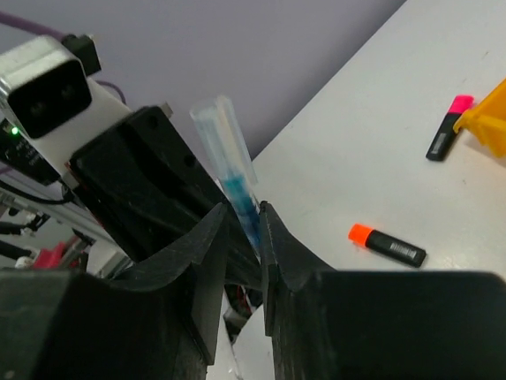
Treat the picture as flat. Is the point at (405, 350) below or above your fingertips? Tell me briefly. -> The point at (405, 350) appears below the fingertips in the picture.
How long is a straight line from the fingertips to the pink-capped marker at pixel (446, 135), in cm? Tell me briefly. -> Roughly 41.8 centimetres.
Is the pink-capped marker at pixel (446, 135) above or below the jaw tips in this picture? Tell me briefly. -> The pink-capped marker at pixel (446, 135) appears above the jaw tips in the picture.
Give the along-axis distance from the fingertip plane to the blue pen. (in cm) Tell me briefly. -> 1.4 centimetres more.
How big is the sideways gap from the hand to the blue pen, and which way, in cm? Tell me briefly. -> 1.0 centimetres to the left, roughly.
